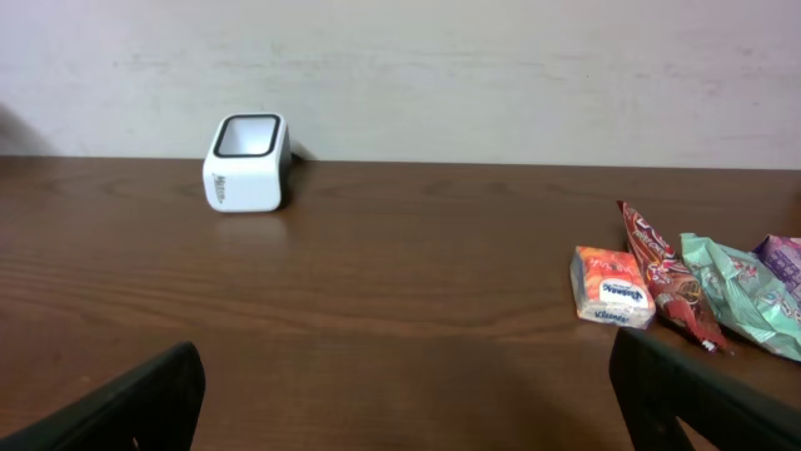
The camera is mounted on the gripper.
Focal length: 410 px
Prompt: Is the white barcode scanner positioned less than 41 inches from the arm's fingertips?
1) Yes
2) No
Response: 1

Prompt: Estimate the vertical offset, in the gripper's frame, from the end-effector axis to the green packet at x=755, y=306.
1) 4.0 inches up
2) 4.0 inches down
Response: 2

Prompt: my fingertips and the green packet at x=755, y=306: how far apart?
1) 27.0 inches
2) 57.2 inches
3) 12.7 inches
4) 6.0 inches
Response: 3

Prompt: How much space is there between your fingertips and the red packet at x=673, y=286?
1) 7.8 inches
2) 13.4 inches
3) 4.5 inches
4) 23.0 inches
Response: 2

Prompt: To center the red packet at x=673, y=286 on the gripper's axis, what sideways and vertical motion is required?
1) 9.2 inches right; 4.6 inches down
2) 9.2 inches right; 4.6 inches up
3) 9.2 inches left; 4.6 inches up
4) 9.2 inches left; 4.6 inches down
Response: 1

